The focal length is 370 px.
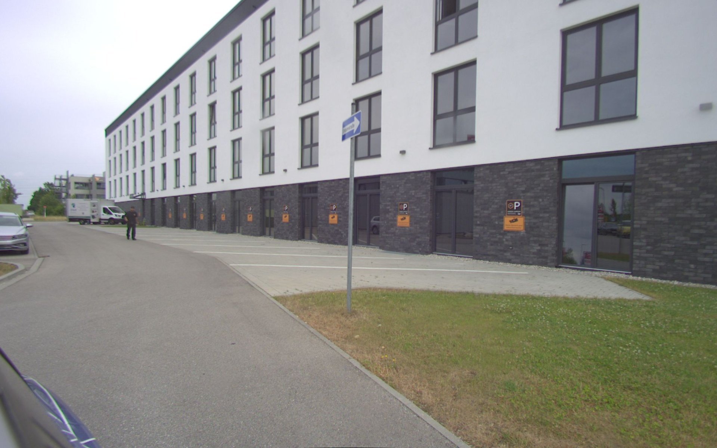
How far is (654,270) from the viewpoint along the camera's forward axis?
835 cm

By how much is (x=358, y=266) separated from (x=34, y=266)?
9.66m

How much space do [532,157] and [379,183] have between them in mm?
6293

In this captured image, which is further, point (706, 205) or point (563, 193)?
point (563, 193)

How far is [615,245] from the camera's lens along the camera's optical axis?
9235 millimetres

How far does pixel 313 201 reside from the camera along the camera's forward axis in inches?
733

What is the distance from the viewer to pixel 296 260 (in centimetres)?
1223

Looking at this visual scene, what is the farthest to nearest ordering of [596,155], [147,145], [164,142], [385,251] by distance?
[147,145], [164,142], [385,251], [596,155]

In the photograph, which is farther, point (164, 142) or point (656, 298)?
point (164, 142)

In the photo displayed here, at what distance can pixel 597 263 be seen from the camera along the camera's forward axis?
9.30 meters

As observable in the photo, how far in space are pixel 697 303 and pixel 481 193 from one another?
6064 mm

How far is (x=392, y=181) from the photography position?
14.1 meters

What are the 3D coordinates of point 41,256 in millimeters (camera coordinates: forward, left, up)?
(14146, 11821, -1253)

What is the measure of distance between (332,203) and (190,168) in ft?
63.9

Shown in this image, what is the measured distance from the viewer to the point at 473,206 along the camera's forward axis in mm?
12184

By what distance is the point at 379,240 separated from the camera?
50.2 feet

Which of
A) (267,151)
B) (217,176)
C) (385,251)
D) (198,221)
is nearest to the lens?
(385,251)

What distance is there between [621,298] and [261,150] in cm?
1940

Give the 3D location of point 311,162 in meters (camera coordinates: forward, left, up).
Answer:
(18.50, 2.07, 2.88)

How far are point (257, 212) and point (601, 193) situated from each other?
17.5 m

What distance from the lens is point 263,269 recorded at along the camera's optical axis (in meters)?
10.0

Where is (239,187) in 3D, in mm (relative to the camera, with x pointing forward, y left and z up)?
(23958, 7322, 2210)

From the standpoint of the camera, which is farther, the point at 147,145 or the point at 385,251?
the point at 147,145
